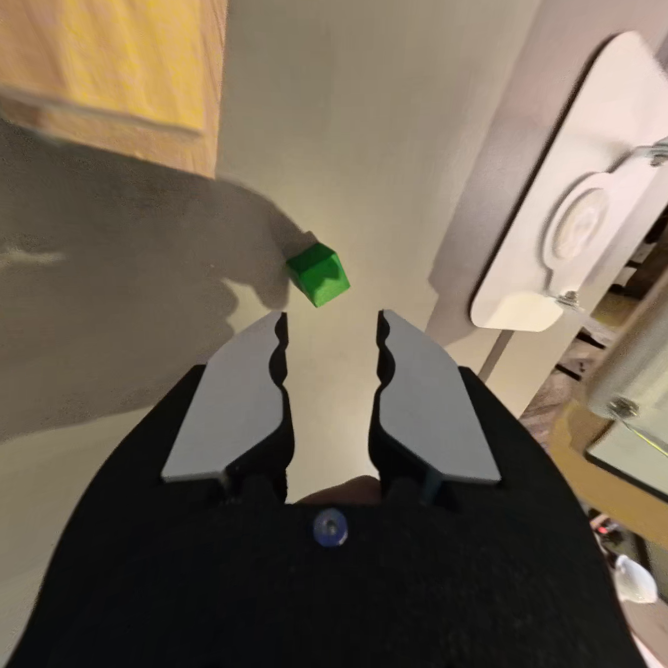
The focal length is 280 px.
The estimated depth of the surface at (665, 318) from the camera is 14.5 cm.
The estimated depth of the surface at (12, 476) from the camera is 16.6 cm.
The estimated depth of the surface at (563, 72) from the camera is 18.8 cm.
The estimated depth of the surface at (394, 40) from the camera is 14.1 cm.
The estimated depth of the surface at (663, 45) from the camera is 21.2 cm.
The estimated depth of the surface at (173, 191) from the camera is 13.4 cm.
